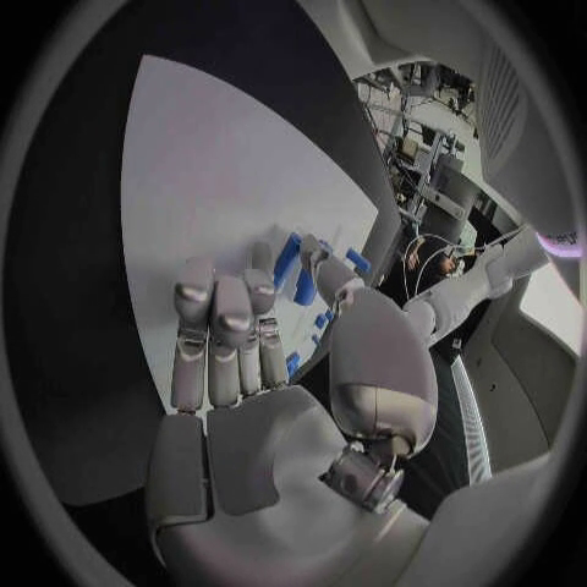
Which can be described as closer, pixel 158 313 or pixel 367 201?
pixel 158 313

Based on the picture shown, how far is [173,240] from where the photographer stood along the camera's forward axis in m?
0.087

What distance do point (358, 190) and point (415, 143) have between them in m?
1.413

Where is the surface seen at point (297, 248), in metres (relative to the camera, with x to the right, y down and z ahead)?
(0.008, -0.033, 0.153)

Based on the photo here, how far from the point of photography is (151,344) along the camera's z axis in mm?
104

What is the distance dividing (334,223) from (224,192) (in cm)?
15.2

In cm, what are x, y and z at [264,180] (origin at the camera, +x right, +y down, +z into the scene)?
(-1.8, -6.7, 11.2)

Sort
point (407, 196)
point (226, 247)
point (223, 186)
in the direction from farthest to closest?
point (407, 196)
point (226, 247)
point (223, 186)

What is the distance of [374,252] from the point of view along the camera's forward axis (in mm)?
459

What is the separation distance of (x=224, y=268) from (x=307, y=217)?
94 mm

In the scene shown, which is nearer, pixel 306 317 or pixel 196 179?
pixel 196 179

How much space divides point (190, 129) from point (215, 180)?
30mm

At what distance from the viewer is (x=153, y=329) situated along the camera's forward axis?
0.101 m

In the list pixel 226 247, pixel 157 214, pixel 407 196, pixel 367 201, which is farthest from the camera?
pixel 407 196

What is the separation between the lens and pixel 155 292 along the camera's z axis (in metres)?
0.092

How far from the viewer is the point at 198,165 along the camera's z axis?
0.076 metres

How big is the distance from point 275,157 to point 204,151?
0.173 ft

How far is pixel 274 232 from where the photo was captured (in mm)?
145

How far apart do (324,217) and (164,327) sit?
0.611ft

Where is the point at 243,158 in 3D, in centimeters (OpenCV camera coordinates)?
(-2.9, -7.1, 9.2)

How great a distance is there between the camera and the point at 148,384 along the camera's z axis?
0.382ft

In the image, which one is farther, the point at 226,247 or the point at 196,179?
the point at 226,247

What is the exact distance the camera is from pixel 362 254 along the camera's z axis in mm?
371
